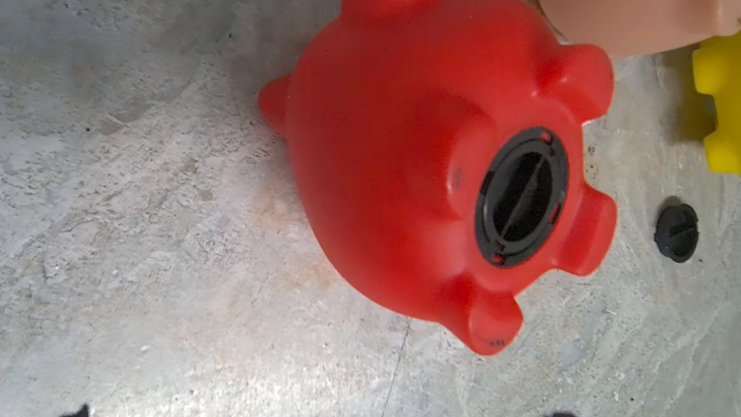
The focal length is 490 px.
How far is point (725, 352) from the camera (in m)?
0.37
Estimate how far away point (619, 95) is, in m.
0.32
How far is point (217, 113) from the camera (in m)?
0.21
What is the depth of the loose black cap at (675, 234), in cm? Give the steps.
Actual size ≈ 3.7 cm
Opposite edges: (669, 258), (684, 202)
Size in the image = √((684 − 669)² + (258 − 202)²) = 58 px
Distance = focal length × actual size / size in the image = 490 × 3.7 / 58 = 31.3 cm
